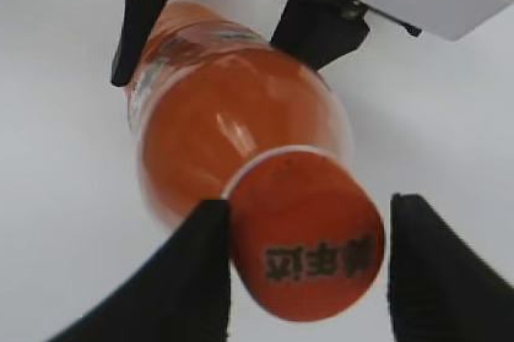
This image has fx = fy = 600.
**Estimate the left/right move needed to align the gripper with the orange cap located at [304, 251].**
Left: 0.2 centimetres

